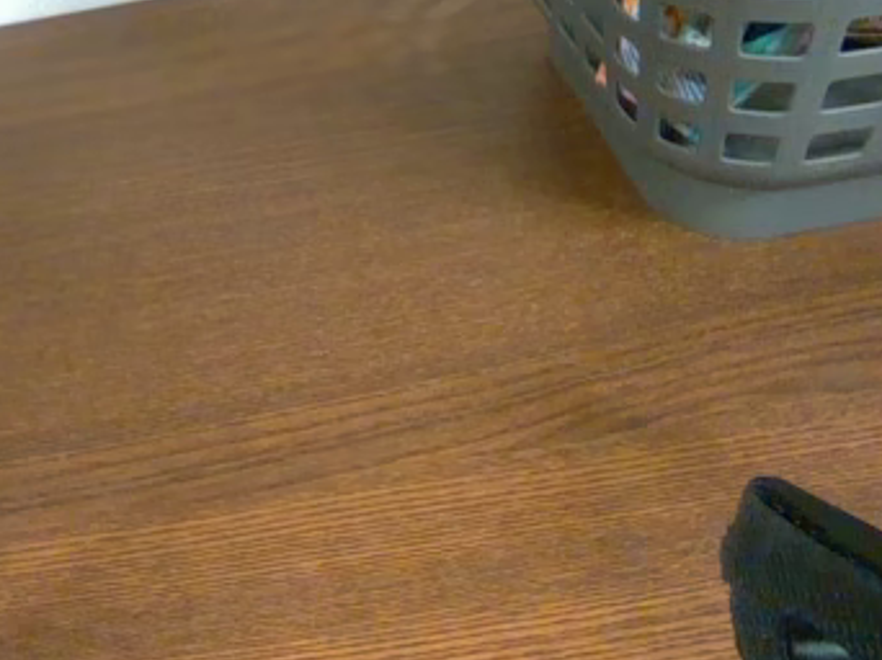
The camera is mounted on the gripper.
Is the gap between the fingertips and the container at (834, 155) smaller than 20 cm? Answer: No
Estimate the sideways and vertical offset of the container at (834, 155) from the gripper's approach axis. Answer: Right by 18.6 cm; down by 3.5 cm
